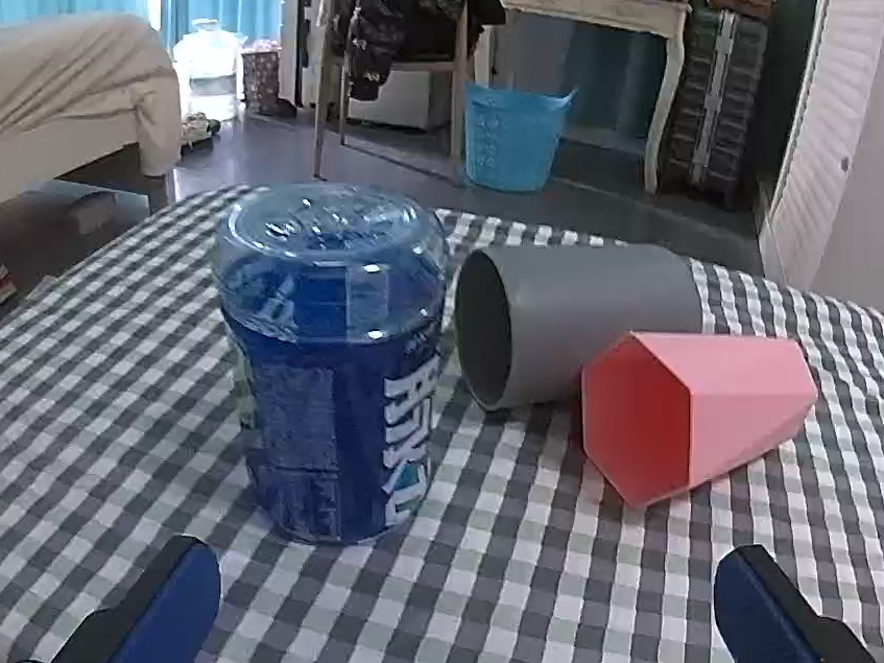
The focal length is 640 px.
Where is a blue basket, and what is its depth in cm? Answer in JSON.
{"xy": [512, 133], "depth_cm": 194.1}
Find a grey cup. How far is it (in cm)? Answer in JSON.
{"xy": [535, 311], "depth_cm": 25.5}
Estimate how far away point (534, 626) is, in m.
0.20
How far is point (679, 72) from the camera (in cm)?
200.4
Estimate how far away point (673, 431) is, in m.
0.22
